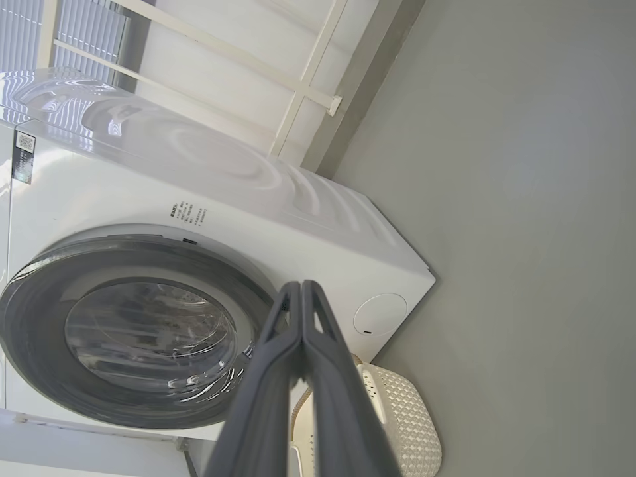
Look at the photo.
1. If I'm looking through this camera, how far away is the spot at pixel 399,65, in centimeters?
101.1 centimeters
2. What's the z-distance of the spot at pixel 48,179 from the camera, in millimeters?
364 millimeters
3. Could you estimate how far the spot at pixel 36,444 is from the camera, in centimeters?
136.0 centimeters
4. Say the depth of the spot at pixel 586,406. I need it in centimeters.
35.6 centimeters
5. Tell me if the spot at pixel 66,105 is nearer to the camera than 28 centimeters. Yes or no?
No
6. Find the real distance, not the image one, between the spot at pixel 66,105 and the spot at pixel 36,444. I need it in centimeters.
176.3 centimeters
